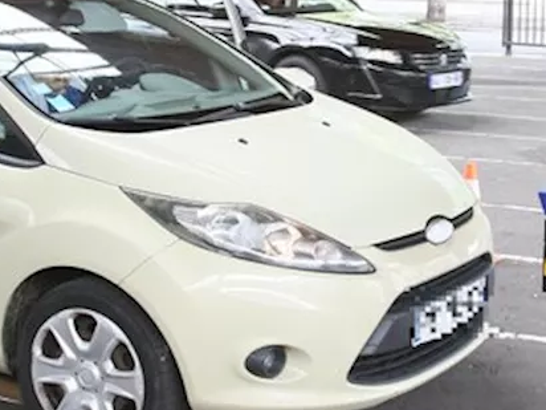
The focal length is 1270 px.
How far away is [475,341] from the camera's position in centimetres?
451

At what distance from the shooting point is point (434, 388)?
195 inches

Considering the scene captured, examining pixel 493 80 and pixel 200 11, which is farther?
pixel 493 80

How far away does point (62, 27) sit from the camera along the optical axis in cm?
495

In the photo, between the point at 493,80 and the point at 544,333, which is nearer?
the point at 544,333

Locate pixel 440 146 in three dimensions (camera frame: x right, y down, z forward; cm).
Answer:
(144, -50, 1085)

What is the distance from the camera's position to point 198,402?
4.02 meters

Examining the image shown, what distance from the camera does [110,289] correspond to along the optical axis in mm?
4092

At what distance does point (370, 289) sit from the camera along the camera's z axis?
403 centimetres

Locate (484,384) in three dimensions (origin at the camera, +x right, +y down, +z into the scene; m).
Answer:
(0.84, 0.72, 5.00)

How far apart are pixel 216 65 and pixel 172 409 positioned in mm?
1738

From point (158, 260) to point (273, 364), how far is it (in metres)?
0.48

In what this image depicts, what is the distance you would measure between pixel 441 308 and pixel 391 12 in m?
30.6

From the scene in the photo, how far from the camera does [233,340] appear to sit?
12.9 feet

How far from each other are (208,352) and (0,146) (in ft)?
3.54

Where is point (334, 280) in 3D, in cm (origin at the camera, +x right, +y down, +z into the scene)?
(19, 24, 399)

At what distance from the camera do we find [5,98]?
4452 mm

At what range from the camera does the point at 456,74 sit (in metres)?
11.7

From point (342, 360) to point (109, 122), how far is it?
1187 millimetres

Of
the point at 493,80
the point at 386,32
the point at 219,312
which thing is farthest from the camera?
the point at 493,80

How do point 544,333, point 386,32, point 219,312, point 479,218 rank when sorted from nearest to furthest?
point 219,312 → point 479,218 → point 544,333 → point 386,32

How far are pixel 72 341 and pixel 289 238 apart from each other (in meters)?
0.79

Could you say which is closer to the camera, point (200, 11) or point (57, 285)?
point (57, 285)
